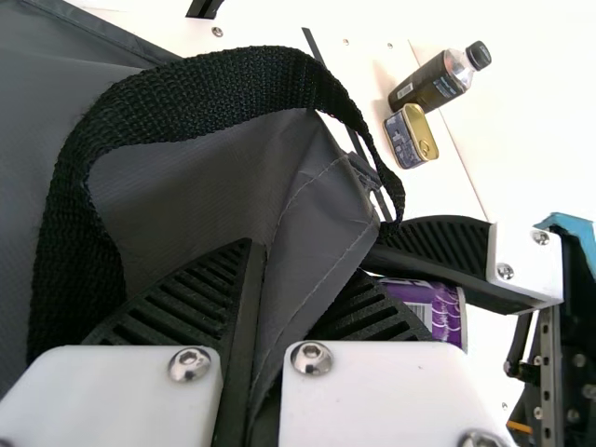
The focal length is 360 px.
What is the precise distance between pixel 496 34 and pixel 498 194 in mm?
289

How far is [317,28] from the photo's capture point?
0.574 meters

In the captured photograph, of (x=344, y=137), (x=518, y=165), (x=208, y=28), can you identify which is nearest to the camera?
(x=208, y=28)

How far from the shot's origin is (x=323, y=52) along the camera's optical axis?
1.860 ft

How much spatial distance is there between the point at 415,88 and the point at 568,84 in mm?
246

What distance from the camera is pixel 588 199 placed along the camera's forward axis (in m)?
0.600

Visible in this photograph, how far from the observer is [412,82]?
600mm

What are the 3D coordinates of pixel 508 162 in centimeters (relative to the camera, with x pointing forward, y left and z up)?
(67.8, -39.7, 10.4)

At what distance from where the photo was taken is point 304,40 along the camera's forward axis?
1.798ft

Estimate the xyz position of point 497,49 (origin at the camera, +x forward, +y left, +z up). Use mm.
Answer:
(649, -361, 303)

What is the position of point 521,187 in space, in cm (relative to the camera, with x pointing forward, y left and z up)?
(67.1, -41.6, 5.6)

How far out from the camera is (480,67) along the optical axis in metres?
0.536

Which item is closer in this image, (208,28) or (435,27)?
(208,28)

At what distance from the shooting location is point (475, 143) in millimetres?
713

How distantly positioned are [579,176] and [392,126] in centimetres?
32.7

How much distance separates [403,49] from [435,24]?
7.4cm

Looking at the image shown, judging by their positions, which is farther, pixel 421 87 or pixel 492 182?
pixel 492 182

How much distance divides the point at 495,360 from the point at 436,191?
0.301 meters

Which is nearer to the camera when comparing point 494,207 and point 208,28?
point 208,28

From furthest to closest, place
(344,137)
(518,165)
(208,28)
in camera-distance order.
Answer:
(518,165)
(344,137)
(208,28)

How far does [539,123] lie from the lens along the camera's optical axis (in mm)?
626

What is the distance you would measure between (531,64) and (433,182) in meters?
0.257

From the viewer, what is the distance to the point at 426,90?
22.89 inches
